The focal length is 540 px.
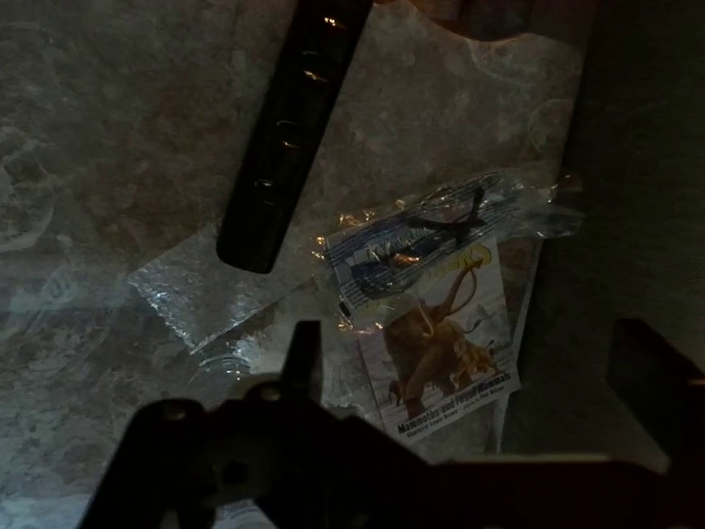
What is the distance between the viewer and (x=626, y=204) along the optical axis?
1.400 feet

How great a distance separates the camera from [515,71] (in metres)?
0.445

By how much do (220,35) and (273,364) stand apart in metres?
0.260

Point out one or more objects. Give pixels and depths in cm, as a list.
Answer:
- mammoth booklet (442, 344): 51.2 cm
- remote (296, 136): 38.9 cm

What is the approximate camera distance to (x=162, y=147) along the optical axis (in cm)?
38.9

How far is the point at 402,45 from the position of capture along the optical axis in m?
0.412

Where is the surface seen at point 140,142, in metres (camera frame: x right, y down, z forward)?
(-0.149, -0.086, 0.384)

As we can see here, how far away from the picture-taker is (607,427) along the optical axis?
479 mm

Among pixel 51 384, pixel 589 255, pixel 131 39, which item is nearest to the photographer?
pixel 131 39

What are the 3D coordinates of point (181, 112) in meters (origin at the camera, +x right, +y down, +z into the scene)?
(-0.121, -0.108, 0.385)

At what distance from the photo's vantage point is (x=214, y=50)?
377mm

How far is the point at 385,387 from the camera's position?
0.504 metres

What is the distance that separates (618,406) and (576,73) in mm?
294

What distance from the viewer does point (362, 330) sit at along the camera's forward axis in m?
0.447

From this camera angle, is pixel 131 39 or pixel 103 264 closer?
pixel 131 39

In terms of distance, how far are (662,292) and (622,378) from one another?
319 millimetres

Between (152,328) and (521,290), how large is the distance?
1.112ft

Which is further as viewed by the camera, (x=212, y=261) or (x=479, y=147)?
(x=479, y=147)
